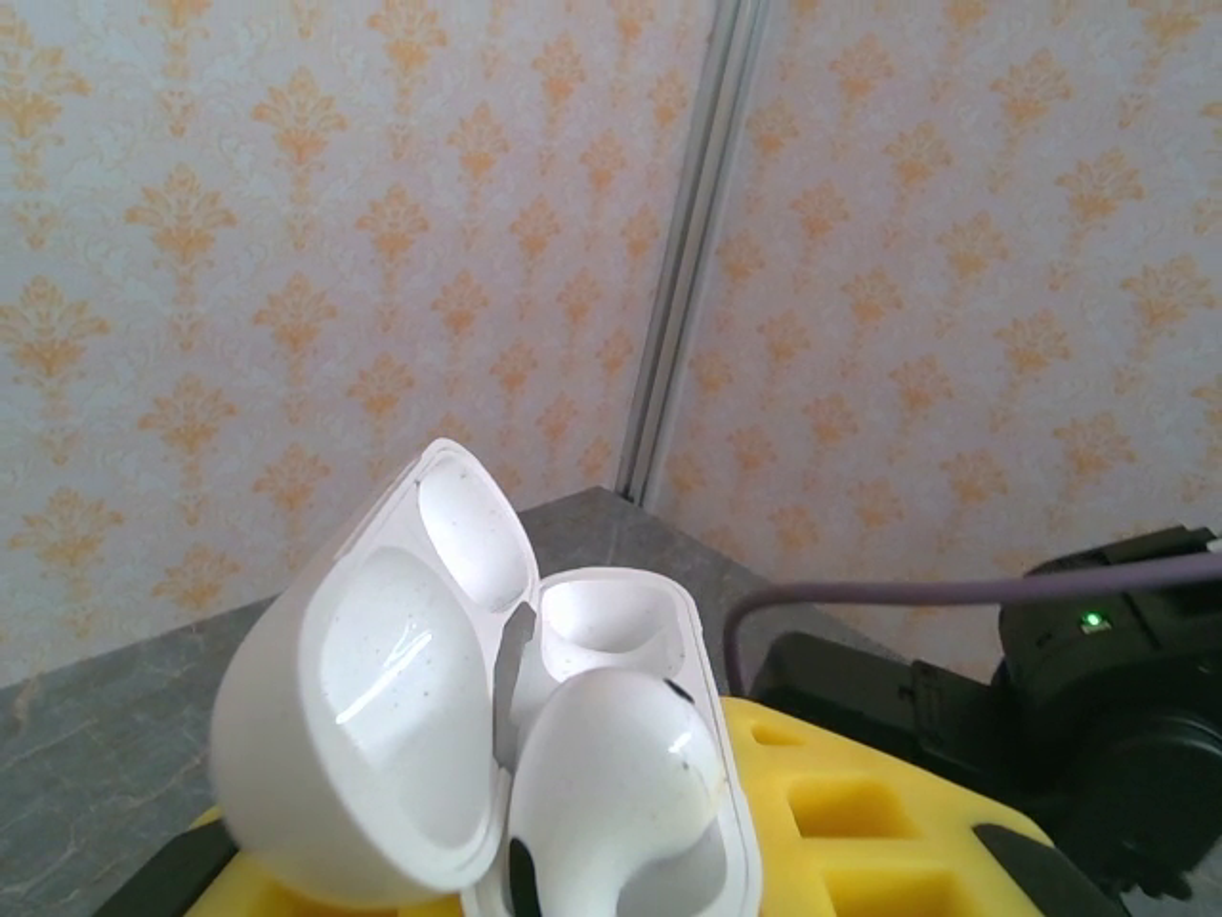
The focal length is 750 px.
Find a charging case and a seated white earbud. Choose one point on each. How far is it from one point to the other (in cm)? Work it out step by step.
Charging case: pixel (363, 784), depth ≈ 5.0 cm
Seated white earbud: pixel (621, 788), depth ≈ 5.1 cm
Difference in the image plane ≈ 1.7 cm
Depth difference = 5.1 - 5.0 = 0.1 cm
Distance = √(difference in the image plane² + depth difference²) = √(1.7² + 0.1²) = 1.7 cm
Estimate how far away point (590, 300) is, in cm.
73.2
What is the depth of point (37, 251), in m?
0.385
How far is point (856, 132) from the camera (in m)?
0.665
